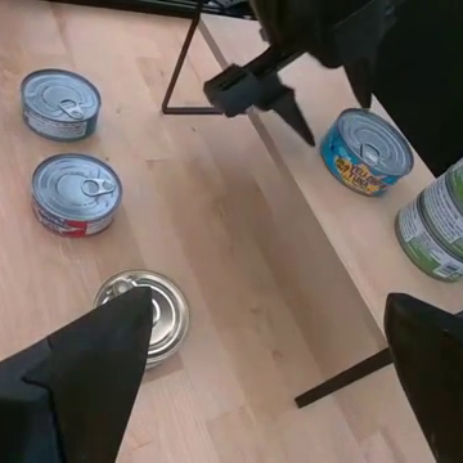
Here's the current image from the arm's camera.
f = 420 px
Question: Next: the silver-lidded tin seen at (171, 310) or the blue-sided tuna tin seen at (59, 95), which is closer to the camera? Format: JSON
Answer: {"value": "silver-lidded tin"}

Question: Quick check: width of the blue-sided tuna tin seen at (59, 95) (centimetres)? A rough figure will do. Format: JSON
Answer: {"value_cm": 8}

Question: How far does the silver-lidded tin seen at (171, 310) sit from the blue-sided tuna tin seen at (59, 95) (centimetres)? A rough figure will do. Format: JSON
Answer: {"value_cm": 29}

